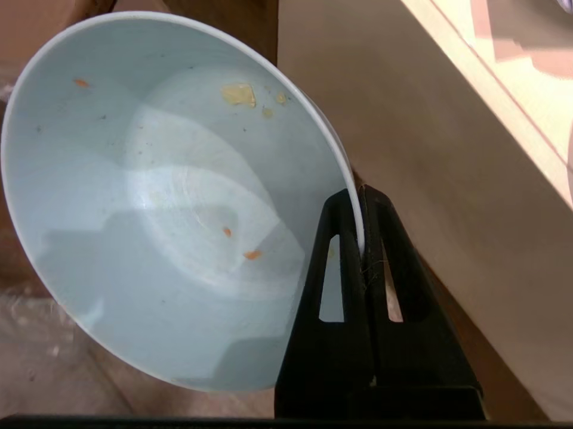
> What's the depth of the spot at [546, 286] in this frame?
About 12.5 in.
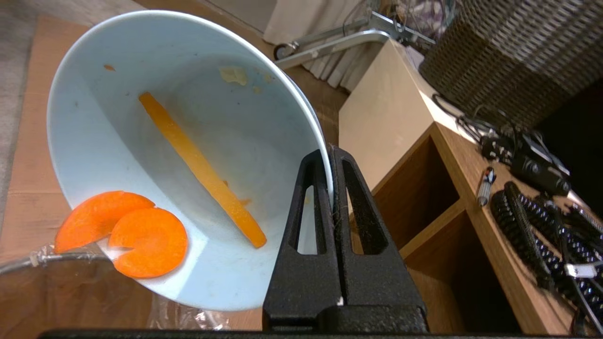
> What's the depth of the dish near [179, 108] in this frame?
About 6.1 in.
